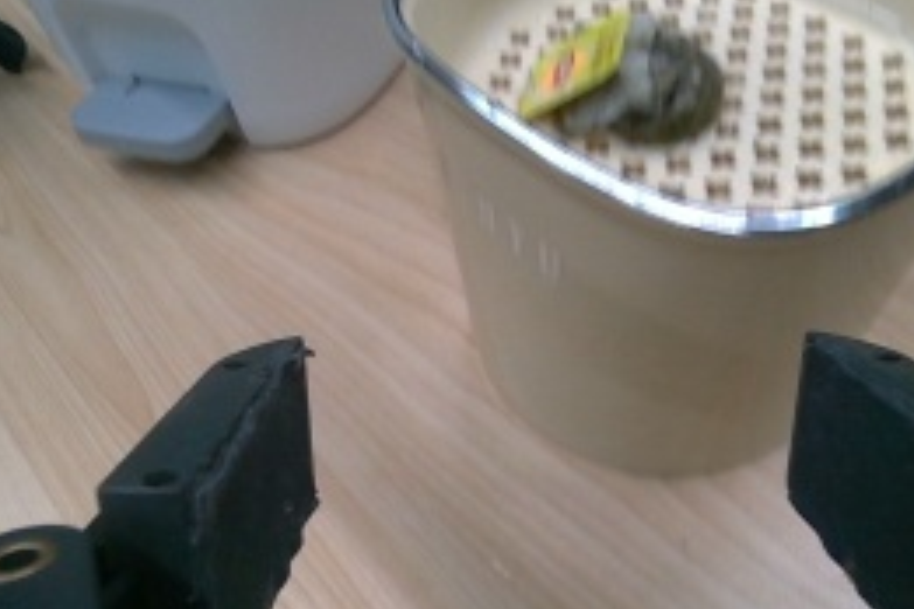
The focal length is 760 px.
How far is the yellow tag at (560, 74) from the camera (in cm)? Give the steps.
Physical size ≈ 3.2 cm
Endpoints: (522, 96), (626, 38)
Size in pixels = sqrt((626 - 522)^2 + (96 - 38)^2) = 119 px
Depth = focal length * physical size / size in pixels = 760 * 3.2 / 119 = 20.4 cm
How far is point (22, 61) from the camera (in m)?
0.404
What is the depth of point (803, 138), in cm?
18.8
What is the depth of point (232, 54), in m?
0.316
